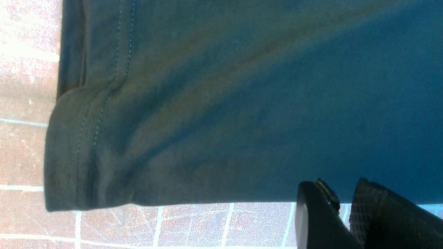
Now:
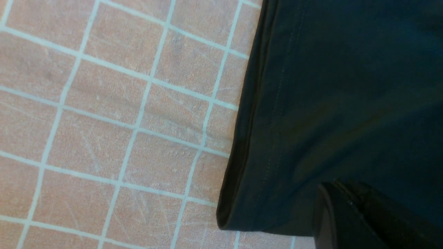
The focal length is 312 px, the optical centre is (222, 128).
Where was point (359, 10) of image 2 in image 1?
out of view
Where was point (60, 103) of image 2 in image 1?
out of view
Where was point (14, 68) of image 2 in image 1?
out of view
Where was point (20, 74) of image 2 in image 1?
out of view
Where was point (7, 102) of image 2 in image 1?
out of view
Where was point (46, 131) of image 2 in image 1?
out of view
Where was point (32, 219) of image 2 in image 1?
out of view
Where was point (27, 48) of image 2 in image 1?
out of view
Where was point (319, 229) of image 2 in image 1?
on the gripper
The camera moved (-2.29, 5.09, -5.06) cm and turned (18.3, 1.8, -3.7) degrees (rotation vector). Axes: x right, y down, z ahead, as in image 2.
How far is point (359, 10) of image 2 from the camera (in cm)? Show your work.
Match in image 1: out of view, so can't triangulate
Depth: about 27.0 cm
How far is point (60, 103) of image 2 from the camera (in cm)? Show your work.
Match in image 1: out of view, so can't triangulate
Depth: about 20.5 cm
